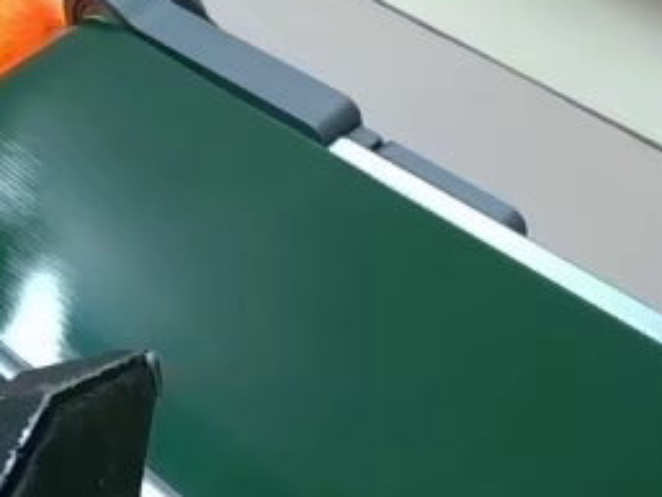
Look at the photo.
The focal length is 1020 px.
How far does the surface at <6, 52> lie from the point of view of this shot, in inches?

About 12.6 in from the camera.

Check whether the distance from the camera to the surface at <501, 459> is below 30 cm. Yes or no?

Yes

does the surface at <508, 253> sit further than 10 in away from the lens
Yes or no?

No

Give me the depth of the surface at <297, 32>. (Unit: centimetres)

36.0 cm, roughly.

